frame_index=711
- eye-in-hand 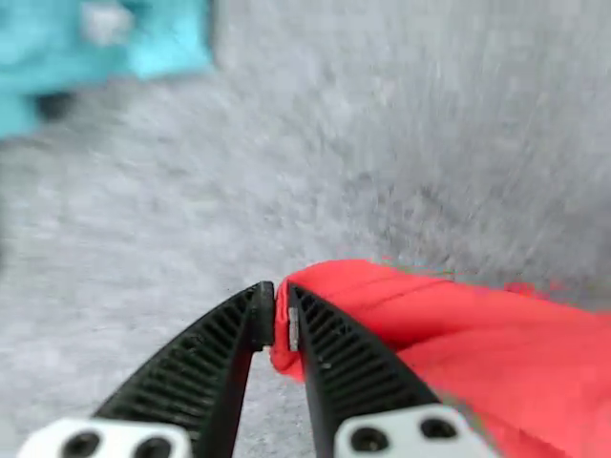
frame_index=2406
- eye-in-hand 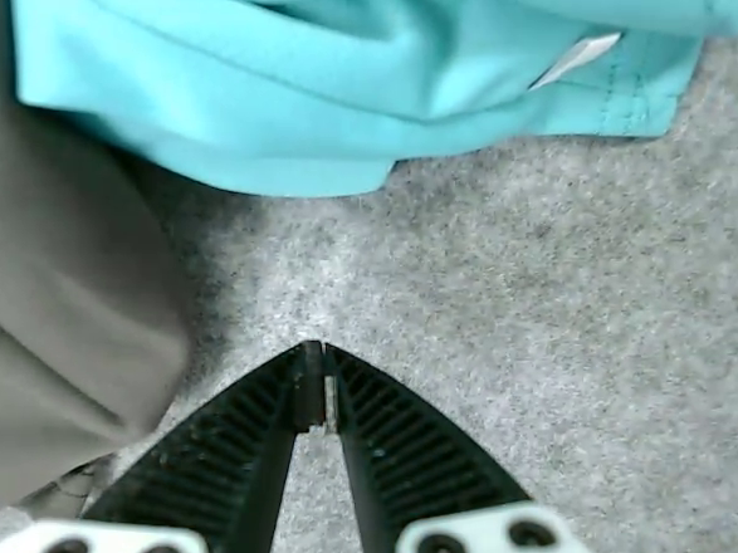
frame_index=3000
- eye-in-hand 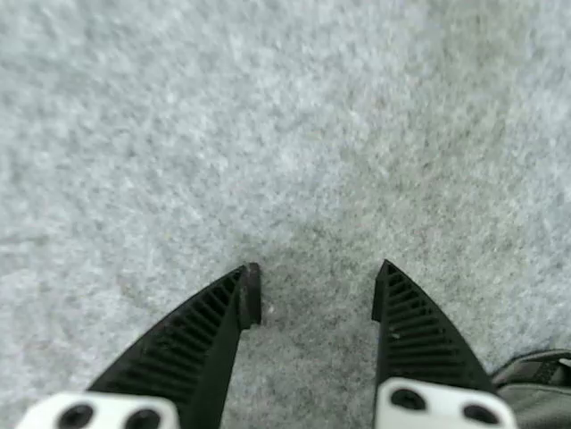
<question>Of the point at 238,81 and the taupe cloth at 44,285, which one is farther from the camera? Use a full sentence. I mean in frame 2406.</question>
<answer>Between the taupe cloth at 44,285 and the point at 238,81, the greater distance from the camera belongs to the taupe cloth at 44,285.</answer>
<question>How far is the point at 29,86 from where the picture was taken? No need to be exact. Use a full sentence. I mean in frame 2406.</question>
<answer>Measured from the camera, the point at 29,86 is 0.08 metres away.</answer>
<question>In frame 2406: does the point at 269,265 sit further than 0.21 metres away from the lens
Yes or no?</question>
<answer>no</answer>
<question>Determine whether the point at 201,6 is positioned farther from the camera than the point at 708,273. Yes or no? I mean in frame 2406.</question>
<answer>no</answer>
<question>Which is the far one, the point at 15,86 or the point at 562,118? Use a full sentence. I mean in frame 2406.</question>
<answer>Depth comparison of the point at 15,86 and the point at 562,118: the farther is the point at 562,118.</answer>
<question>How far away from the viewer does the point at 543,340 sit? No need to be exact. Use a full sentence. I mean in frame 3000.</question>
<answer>In camera coordinates, the point at 543,340 has a depth of 0.15 metres.</answer>
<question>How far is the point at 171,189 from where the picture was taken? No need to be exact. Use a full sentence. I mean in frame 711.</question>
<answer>Measured from the camera, the point at 171,189 is 0.19 metres away.</answer>
